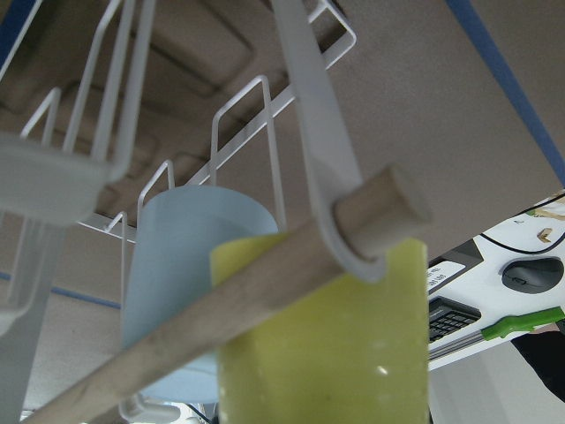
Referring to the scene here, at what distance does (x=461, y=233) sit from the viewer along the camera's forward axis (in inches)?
15.74

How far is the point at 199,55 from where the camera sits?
0.22m

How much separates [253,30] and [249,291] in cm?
16.8

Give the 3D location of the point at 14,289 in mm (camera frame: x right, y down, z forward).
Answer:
(-85, 25, 128)

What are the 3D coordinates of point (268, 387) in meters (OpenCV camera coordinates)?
(-0.004, 0.044, 0.101)

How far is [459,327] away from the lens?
813 mm

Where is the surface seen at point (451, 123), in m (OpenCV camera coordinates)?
(0.119, -0.062, 0.289)

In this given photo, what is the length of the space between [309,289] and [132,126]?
5.4cm

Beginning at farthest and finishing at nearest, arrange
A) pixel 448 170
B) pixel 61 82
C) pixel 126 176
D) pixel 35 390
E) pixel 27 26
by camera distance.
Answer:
1. pixel 35 390
2. pixel 448 170
3. pixel 126 176
4. pixel 61 82
5. pixel 27 26

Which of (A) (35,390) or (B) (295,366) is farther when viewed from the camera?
(A) (35,390)

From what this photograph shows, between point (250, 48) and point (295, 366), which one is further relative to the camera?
point (250, 48)

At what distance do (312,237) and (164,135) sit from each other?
20.9 cm

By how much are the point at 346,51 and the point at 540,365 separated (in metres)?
1.14

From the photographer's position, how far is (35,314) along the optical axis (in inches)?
9.52

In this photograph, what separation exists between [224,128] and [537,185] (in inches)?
10.94

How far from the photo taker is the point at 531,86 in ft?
0.90

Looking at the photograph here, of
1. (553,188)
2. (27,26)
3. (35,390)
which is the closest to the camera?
(27,26)

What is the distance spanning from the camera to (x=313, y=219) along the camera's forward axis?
8.1 cm

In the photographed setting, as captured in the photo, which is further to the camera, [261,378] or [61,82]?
[61,82]

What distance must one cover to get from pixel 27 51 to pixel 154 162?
96mm

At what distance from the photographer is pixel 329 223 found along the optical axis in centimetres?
7.7

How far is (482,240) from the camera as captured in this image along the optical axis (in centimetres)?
61.2

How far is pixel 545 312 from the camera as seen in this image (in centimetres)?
85.5
